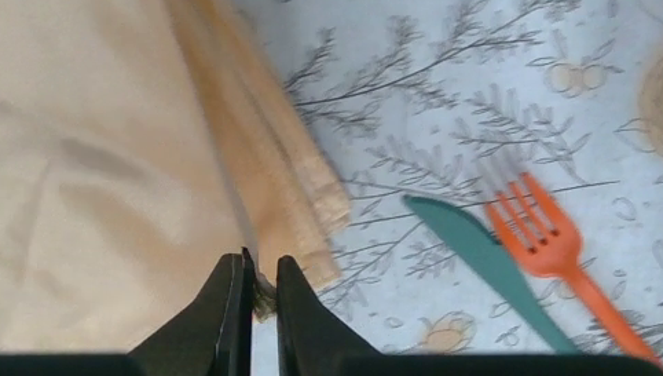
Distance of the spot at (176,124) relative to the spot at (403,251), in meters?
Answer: 0.090 m
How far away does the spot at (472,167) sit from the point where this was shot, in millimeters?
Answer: 205 mm
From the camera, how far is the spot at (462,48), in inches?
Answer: 7.6 in
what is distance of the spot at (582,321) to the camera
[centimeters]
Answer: 22.9 cm
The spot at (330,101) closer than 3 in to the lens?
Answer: No
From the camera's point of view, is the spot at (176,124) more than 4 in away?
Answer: Yes
